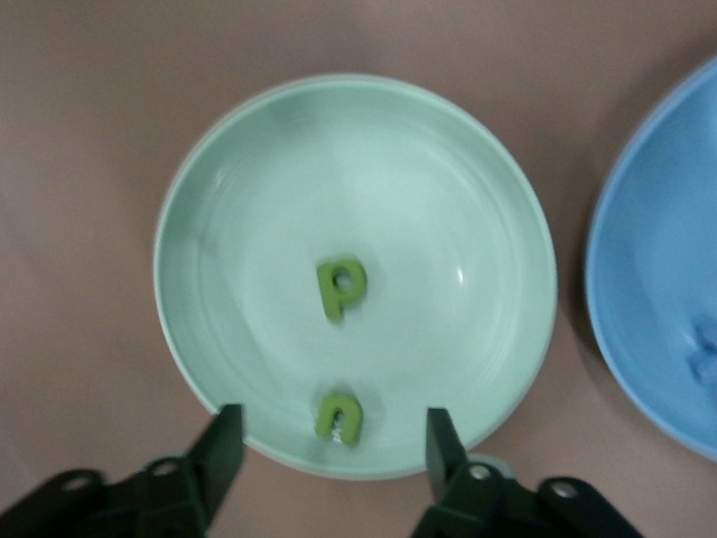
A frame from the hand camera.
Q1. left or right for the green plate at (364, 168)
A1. right

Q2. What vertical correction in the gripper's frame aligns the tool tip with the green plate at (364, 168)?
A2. Up by 11.0cm

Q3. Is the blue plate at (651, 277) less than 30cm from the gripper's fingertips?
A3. Yes

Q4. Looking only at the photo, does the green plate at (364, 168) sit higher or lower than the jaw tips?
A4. Higher

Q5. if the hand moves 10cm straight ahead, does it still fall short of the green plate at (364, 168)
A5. No

